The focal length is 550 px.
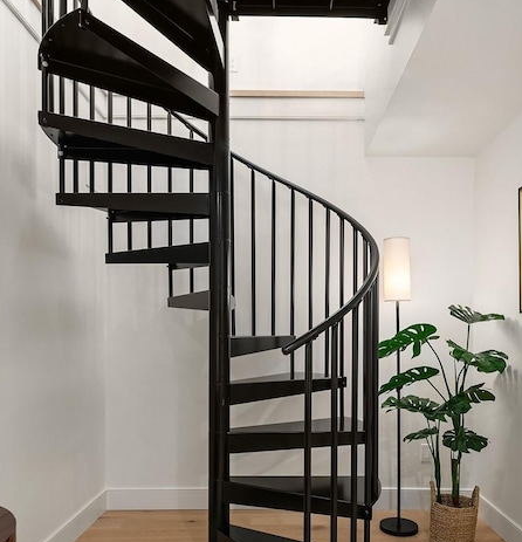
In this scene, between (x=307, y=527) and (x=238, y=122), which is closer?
(x=307, y=527)

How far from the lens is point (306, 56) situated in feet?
12.8

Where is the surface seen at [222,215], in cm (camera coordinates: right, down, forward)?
(-18, -26, 269)

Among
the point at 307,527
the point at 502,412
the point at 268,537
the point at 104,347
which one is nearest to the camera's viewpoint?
the point at 307,527

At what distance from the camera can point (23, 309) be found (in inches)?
102

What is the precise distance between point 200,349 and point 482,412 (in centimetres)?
188

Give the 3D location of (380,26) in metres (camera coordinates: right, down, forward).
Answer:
(0.69, -1.40, 3.17)

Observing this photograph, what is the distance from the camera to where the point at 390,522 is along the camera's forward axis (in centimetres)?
326

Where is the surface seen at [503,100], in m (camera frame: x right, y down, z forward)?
(1.27, -0.89, 2.84)

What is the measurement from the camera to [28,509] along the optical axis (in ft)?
8.45

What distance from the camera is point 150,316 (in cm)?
371

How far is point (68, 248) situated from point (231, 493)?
1613 mm

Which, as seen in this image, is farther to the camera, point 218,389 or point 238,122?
point 238,122

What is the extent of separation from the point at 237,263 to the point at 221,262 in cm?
103

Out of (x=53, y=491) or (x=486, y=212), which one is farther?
(x=486, y=212)

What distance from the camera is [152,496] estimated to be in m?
3.63

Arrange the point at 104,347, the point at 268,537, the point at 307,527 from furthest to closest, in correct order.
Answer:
the point at 104,347
the point at 268,537
the point at 307,527

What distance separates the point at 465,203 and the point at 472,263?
1.37ft

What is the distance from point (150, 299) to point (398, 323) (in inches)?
64.1

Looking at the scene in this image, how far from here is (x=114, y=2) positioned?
12.8 ft

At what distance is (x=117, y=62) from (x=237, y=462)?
2528mm

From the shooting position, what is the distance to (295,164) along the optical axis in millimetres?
3757

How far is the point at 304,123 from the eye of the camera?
3.76 metres
